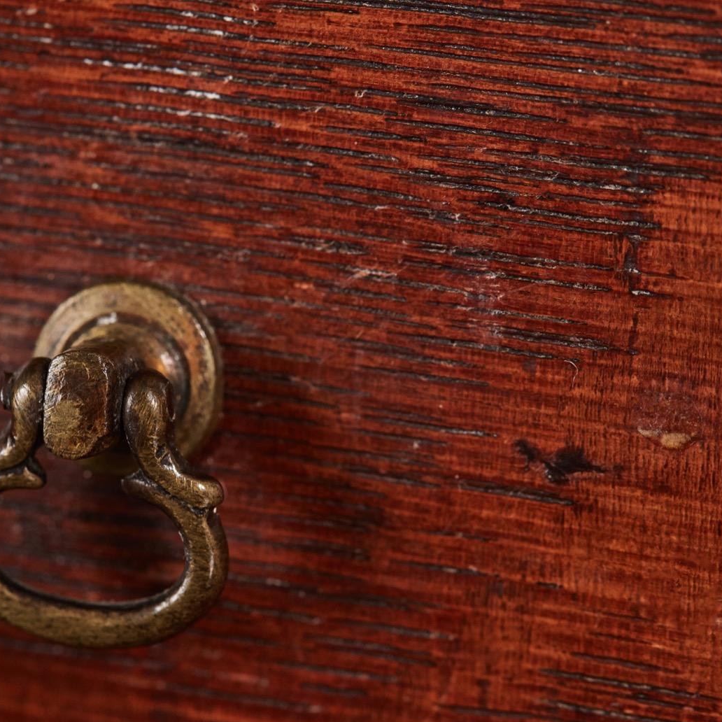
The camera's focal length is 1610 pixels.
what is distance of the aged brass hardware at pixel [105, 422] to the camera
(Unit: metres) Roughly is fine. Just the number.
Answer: 0.16
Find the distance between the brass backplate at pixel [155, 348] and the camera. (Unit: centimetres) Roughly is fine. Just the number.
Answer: 18
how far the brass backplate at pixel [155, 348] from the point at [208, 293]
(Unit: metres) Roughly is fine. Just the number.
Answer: 0.01
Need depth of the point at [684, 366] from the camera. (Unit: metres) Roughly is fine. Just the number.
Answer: 0.17
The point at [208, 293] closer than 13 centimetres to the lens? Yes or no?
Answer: No
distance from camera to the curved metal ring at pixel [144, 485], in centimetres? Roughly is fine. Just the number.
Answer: 17
